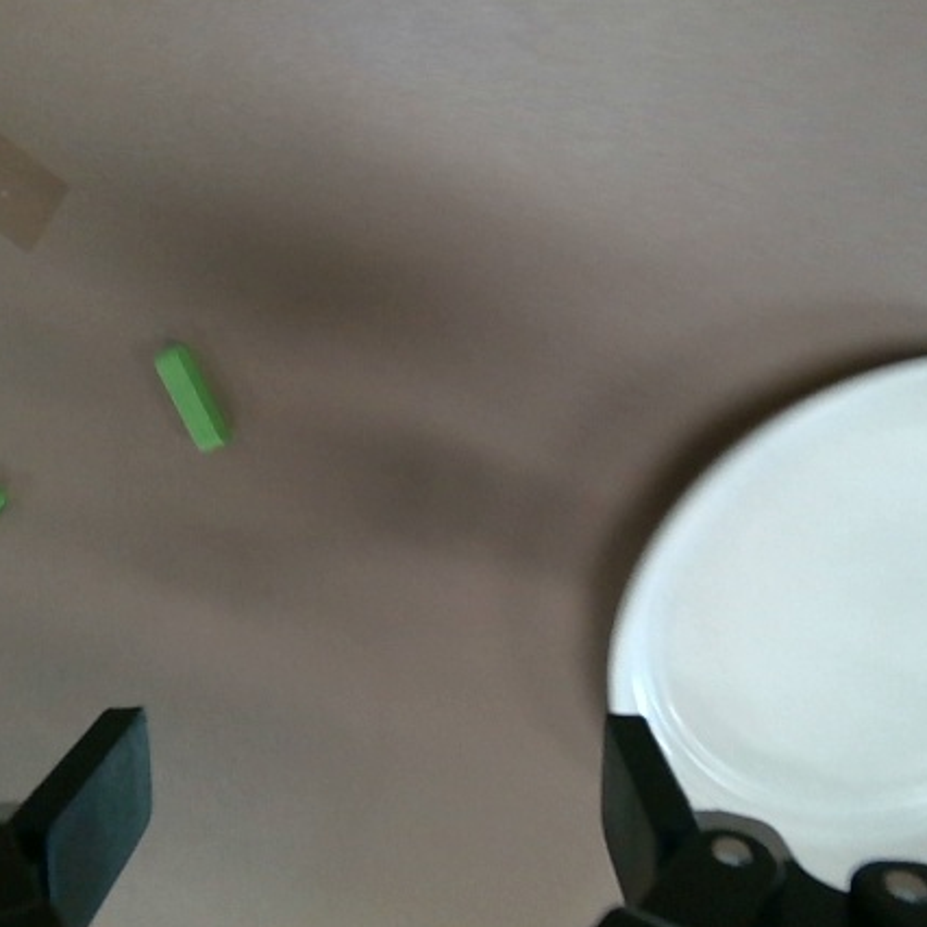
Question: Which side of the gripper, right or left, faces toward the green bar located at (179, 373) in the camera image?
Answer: left

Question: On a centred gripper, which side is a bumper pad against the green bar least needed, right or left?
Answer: right

